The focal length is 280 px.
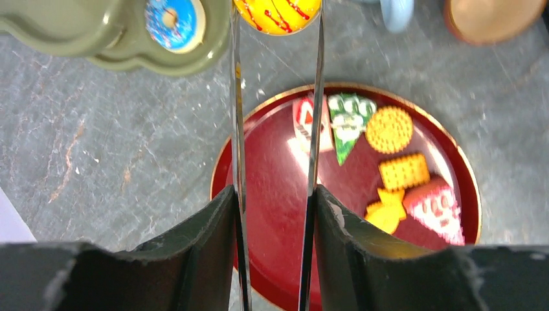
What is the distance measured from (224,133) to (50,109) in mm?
291

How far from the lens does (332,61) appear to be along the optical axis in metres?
0.303

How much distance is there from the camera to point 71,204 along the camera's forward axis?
463 mm

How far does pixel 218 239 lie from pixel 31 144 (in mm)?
525

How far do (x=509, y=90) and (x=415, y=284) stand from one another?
1.019 feet

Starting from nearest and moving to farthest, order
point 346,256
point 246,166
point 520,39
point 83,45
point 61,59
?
point 346,256 → point 83,45 → point 520,39 → point 246,166 → point 61,59

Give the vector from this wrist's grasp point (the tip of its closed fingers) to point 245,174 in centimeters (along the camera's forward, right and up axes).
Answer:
(21.0, -4.1, -0.5)

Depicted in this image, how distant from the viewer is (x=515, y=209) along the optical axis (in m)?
0.291

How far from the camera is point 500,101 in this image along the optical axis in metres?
0.272

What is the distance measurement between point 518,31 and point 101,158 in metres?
0.508

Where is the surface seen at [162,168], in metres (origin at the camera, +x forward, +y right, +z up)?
(0.396, -0.165, -0.017)

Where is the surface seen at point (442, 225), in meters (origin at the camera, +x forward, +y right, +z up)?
(0.275, 0.162, -0.068)

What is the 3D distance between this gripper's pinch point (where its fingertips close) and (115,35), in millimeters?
179

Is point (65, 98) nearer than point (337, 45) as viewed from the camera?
No

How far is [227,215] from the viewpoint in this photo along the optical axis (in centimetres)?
11.5

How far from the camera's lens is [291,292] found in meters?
0.383

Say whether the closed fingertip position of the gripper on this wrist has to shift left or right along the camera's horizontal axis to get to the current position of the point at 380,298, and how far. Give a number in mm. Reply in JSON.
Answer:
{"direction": "right", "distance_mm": 23}

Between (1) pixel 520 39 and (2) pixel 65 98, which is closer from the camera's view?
(1) pixel 520 39

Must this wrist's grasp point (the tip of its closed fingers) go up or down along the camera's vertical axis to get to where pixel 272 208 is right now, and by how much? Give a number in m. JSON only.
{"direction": "down", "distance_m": 0.049}

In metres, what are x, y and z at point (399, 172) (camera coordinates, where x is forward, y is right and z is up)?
(0.300, 0.130, -0.017)

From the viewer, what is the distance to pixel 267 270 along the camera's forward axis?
1.268ft

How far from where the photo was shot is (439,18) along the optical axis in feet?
0.881

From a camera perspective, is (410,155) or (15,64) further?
(15,64)

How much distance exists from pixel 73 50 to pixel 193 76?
145 millimetres

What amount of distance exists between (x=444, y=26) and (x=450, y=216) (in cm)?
18.5

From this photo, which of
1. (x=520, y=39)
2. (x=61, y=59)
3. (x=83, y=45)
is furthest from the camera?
(x=61, y=59)

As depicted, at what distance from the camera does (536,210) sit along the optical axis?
0.286 metres
